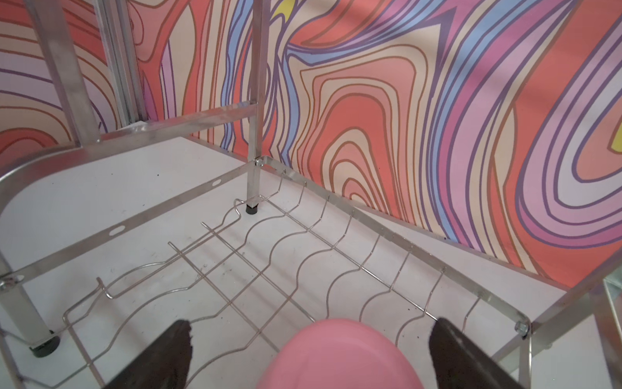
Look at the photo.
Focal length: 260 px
- point (369,144) distance from viewpoint: 0.412 metres
- shallower of point (449,155) and point (181,85): point (449,155)
- Euclidean distance point (369,144) to point (431,238): 0.167 metres
- point (449,243) or point (343,56) farther away: point (449,243)
- point (1,159) camera depth: 0.379 metres
- sensor-to-point (431,238) distance: 0.408 metres
